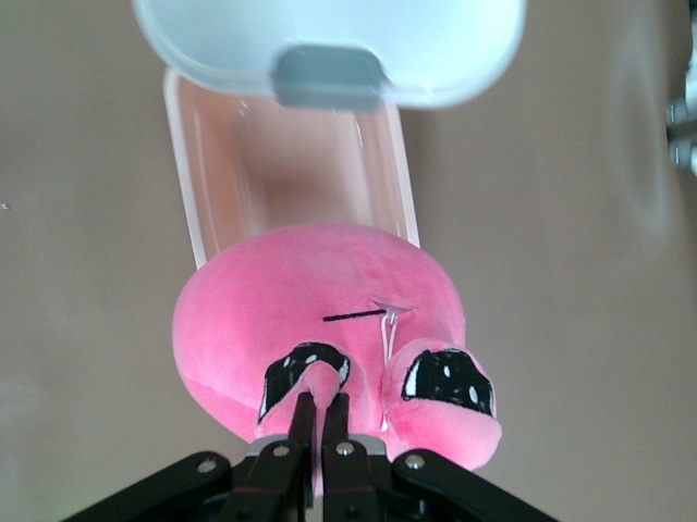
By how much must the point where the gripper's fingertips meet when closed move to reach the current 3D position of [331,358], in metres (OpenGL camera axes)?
(0.003, 0.022, -0.001)

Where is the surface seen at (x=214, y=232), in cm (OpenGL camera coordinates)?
(-15.9, 3.5, -48.8)

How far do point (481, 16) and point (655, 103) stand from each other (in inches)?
18.14

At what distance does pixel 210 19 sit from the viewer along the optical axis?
0.868ft

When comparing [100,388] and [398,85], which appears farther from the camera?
[100,388]

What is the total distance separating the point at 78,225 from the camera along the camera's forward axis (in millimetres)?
577

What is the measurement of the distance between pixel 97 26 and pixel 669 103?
2.596 feet

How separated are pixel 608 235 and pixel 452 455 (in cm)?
55.4

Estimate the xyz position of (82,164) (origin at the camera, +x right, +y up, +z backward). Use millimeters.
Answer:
(-368, 134, -572)

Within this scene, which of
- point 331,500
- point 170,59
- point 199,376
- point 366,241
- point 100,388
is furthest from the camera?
point 100,388

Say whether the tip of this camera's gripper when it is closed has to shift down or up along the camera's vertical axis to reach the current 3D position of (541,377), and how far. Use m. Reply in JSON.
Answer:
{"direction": "down", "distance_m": 0.107}

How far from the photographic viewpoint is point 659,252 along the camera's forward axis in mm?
597

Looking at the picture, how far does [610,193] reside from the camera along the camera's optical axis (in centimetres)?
59.0

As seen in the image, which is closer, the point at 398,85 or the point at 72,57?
the point at 398,85

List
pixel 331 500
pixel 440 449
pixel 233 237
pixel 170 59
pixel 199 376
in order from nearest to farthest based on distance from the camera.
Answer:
pixel 331 500 → pixel 440 449 → pixel 199 376 → pixel 170 59 → pixel 233 237

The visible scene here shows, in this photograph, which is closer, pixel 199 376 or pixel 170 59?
pixel 199 376

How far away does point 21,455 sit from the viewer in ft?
1.956

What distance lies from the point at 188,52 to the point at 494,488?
0.292 meters

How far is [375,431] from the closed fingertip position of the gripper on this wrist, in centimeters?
2.1

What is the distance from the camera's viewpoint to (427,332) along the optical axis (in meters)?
0.202

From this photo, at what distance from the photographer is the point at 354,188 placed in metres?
0.578

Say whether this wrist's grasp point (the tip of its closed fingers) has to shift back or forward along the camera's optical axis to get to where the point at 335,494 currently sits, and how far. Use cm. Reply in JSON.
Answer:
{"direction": "back", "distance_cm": 7.1}

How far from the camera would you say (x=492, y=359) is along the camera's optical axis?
0.602 meters

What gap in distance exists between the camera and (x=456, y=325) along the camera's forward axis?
0.704 feet

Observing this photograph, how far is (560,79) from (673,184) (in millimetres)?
220

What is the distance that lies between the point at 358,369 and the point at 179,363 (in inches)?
4.19

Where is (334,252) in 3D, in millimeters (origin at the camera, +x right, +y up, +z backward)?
(-9, 5, -230)
